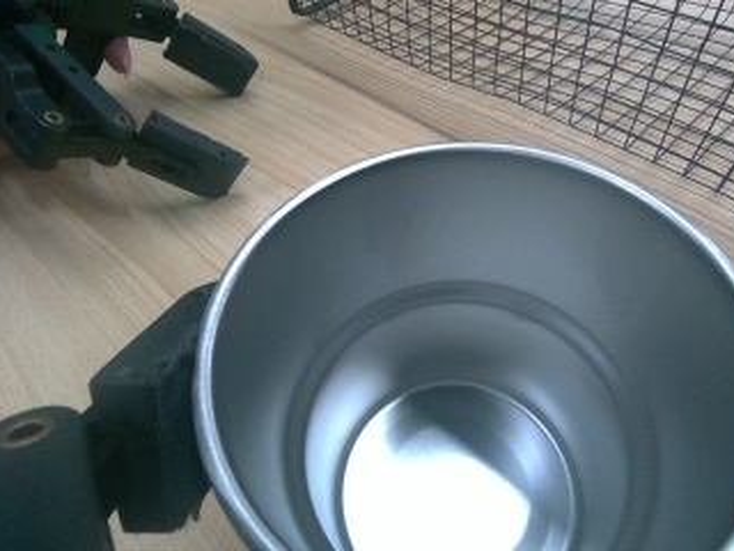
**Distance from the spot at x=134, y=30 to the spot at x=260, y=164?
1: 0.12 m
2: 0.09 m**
2

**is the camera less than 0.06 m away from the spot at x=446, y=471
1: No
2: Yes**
1

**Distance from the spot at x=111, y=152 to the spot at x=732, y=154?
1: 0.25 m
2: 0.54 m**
1

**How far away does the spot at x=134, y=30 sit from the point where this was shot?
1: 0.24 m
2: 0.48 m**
1

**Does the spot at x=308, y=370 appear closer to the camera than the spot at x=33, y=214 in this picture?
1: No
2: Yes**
2

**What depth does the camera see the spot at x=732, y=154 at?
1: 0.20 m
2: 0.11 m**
1

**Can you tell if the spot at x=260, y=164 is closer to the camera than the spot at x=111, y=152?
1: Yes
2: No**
2

